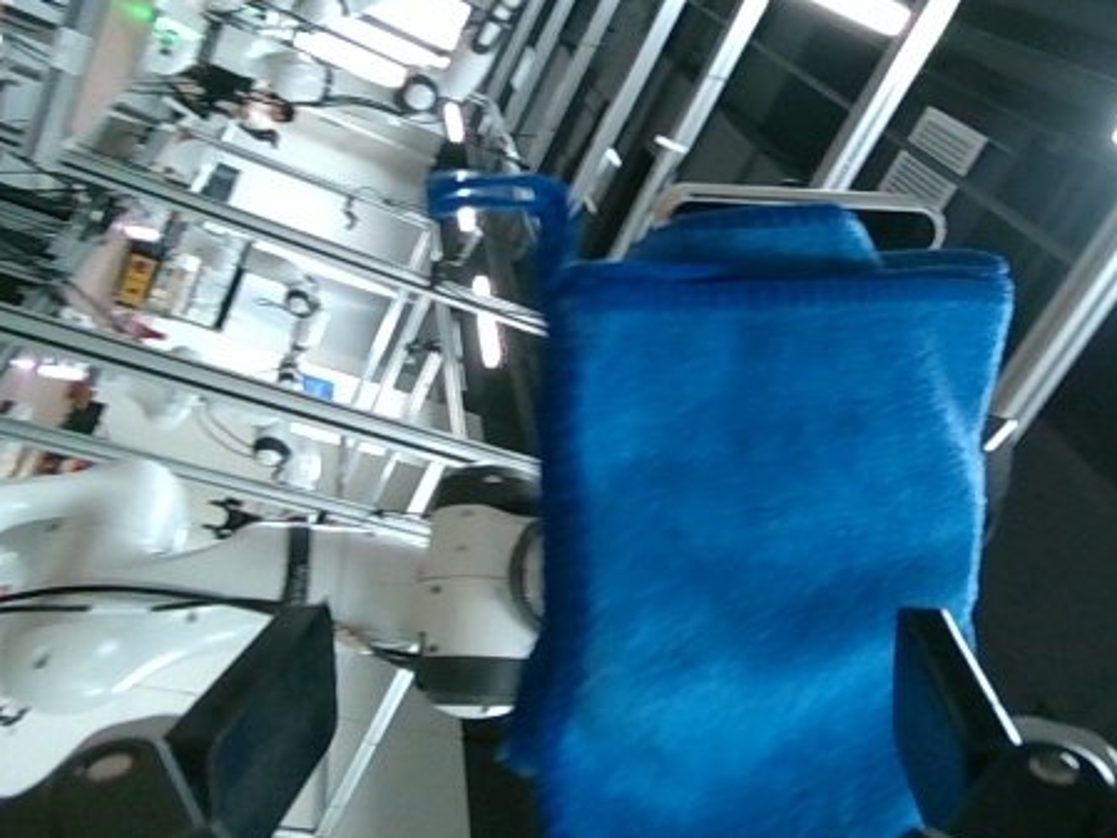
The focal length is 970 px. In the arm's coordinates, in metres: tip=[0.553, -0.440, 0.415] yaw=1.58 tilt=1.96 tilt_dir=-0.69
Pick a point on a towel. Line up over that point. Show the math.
Towel: at (745, 543)
Going straight down, the gripper lands at: (616, 666)
Gap right in the image ≈ 0.014 m
Gap up in the image ≈ -0.021 m, after correcting for the viewing angle (in raw pixels, the point is above the landing spot)
Image right, in the arm's axes = (cos(yaw), sin(yaw)) = (cos(1.58), sin(1.58)) = (-0.009, 1.000)
Image up, in the arm's axes = (-sin(yaw), cos(yaw)) = (-1.000, -0.009)
Move = gap right × image right + gap up × image up = 0.014 × (-0.009, 1.000) + (-0.021) × (-1.000, -0.009) = (0.021, 0.014) m
Target = tip + move = (0.553, -0.440) + (0.021, 0.014) = (0.574, -0.426) m
Length of the move = √(0.021² + 0.014²) = 0.025 m
Already lined up (within 0.02 m)? 0.025 ≥ 0.02, so no
